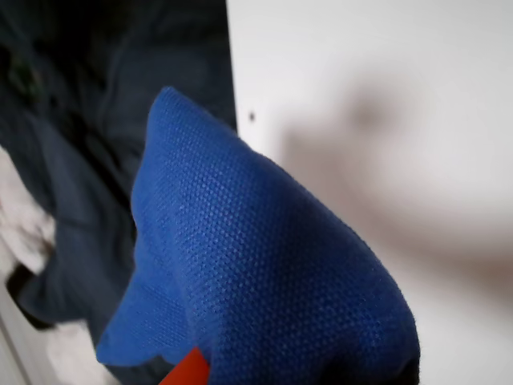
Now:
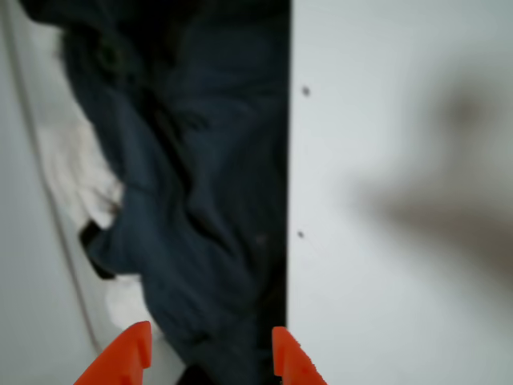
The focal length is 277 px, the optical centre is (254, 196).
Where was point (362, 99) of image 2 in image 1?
[306, 124]
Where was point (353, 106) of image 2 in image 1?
[299, 130]
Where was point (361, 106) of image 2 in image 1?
[306, 129]
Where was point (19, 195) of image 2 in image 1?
out of view
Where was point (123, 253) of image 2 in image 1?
[63, 299]
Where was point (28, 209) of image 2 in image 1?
out of view
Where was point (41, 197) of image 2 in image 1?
out of view
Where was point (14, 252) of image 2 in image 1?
out of view
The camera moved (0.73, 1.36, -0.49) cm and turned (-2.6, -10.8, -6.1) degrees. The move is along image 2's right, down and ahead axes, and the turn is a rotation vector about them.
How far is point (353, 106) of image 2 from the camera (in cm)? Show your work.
Match in image 1: (299, 130)
Lens distortion: small
Without the rotation = (299, 130) rotated by (2.6, 10.8, 6.1) degrees = (364, 121)
Parallax in y = 121 - 106 = 15 px
Pixels from centre = 121 - 196 = -75 px
Depth = (focal length · move down - pixels from centre · move ahead) / parallax = (277 · 1.36 - (-75) · (-0.49)) / 15 = (376.72 - 36.75) / 15 = 339.97 / 15 = 22.7 cm
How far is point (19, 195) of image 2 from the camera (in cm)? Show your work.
Match in image 1: out of view, so can't triangulate
Depth by eye ≈ 71.7 cm
